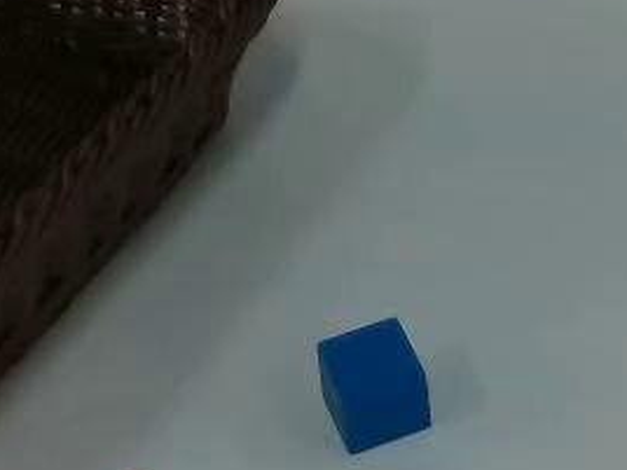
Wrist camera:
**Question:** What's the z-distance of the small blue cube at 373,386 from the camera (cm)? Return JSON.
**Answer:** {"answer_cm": 45.4}

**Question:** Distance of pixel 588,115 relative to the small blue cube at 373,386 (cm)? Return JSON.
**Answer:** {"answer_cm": 18.1}

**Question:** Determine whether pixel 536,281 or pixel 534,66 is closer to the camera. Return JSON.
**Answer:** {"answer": "pixel 536,281"}

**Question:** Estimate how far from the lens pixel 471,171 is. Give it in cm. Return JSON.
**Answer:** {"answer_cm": 56.0}

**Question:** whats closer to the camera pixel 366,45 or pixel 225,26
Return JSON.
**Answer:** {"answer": "pixel 225,26"}

